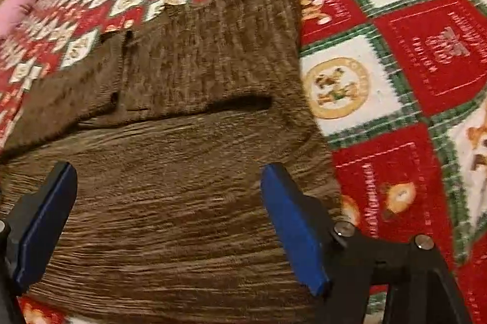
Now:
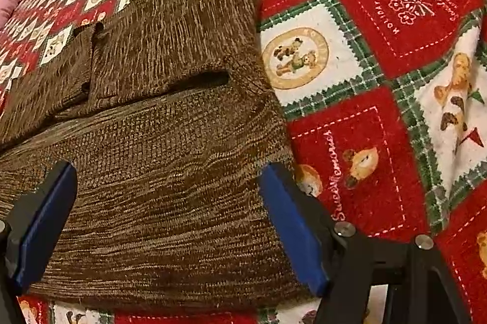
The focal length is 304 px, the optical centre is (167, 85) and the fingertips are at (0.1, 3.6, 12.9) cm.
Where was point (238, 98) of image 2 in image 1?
[282, 125]
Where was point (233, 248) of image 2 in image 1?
[275, 275]
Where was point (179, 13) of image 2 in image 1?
[216, 29]
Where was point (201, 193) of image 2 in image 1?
[244, 219]
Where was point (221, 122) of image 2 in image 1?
[264, 148]
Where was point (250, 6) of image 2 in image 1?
[292, 31]
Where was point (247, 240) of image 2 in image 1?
[289, 267]
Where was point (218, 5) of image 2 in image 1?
[259, 26]
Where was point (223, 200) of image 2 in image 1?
[267, 228]
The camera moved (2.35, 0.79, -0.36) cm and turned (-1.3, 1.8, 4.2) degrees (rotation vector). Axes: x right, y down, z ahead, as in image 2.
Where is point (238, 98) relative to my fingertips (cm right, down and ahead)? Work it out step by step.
Match in image 1: (282, 125)
Lens distortion: too large to triangulate
Estimated depth ≈ 18.7 cm
Right of the camera = (x − centre x) × depth / focal length = (238 − 167) × 18.7 / 304 = 4.4 cm
Down from the camera = (y − centre y) × depth / focal length = (98 − 85) × 18.7 / 304 = 0.8 cm
From the fingertips = (right, down, depth) − fingertips = (4.4, 0.8, 18.7) − (0.1, 3.6, 12.9) = (4.3, -2.8, 5.8) cm
Between the fingers? no
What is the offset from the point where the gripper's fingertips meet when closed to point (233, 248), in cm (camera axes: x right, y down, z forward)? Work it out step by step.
Match in image 1: (275, 275)
Lens distortion: too large to triangulate
Estimated depth ≈ 12.9 cm
Right of the camera ≈ 3.2 cm
Down from the camera ≈ 7.9 cm
From the fingertips = (right, down, depth) − fingertips = (3.2, 7.9, 12.9) − (0.1, 3.6, 12.9) = (3.1, 4.3, 0.0) cm
Between the fingers? no
